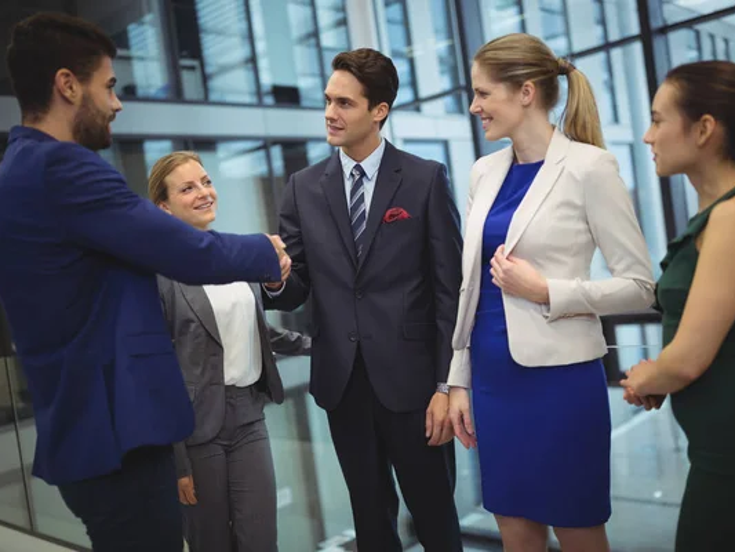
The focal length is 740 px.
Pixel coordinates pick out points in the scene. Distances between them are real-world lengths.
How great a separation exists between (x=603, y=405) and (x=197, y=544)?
1263mm

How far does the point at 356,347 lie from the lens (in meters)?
1.93

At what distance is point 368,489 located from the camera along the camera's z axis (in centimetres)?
198

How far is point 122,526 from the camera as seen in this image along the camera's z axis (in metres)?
1.48

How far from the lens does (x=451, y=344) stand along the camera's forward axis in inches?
74.2

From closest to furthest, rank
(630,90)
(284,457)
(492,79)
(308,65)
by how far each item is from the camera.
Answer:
(492,79) < (284,457) < (630,90) < (308,65)

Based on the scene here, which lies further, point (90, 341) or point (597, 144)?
point (597, 144)

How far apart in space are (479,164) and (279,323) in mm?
9496

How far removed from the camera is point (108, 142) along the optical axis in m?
1.61

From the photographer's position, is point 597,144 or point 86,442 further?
point 597,144

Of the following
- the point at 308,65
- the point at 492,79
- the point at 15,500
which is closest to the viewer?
the point at 492,79

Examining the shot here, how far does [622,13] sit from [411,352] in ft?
27.4

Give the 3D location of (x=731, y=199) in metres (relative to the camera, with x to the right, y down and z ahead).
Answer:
(0.64, -0.13, 1.28)

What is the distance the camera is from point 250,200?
1110cm

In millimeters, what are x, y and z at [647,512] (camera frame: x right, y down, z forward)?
(904, 763, 2366)

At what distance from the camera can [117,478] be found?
1.47m

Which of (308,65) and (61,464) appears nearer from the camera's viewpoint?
(61,464)

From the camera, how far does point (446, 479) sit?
1.96 metres

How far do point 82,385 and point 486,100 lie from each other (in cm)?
107

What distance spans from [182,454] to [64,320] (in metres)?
0.75

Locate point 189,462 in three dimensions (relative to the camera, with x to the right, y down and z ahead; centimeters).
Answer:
(-51, 53, 211)

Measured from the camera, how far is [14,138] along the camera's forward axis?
1491mm

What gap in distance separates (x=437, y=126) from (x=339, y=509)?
7.90 metres
